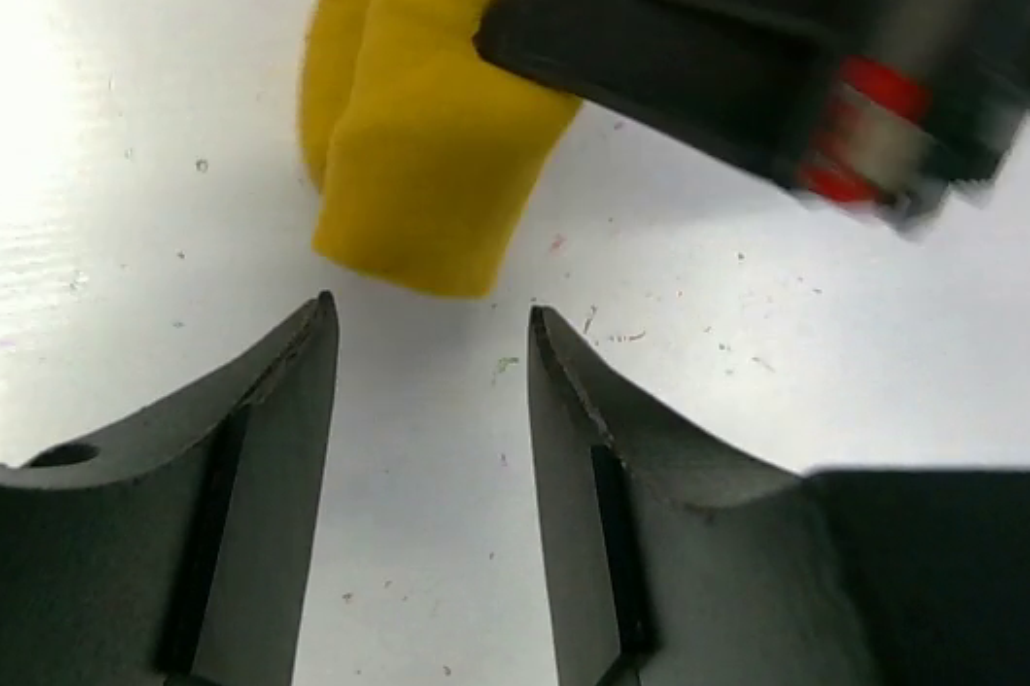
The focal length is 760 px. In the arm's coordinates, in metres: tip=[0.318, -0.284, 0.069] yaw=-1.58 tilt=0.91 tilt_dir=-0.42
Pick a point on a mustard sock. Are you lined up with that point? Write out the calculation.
Mustard sock: at (430, 142)
Where the gripper would land if it went straight down: (336, 280)
Offset right in the image ≈ 0.009 m
Offset up in the image ≈ 0.036 m
Image right, in the arm's axes = (cos(yaw), sin(yaw)) = (cos(-1.58), sin(-1.58)) = (-0.009, -1.000)
Image up, in the arm's axes = (-sin(yaw), cos(yaw)) = (1.000, -0.009)
Move = offset right · image right + offset up · image up = 0.009 · (-0.009, -1.000) + 0.036 · (1.000, -0.009) = (0.036, -0.009) m
Target = tip + move = (0.318, -0.284) + (0.036, -0.009) = (0.354, -0.293) m
Distance to move = √(0.036² + (-0.009)²) = 0.037 m
Lined up (within 0.02 m)? 0.037 ≥ 0.02, so no
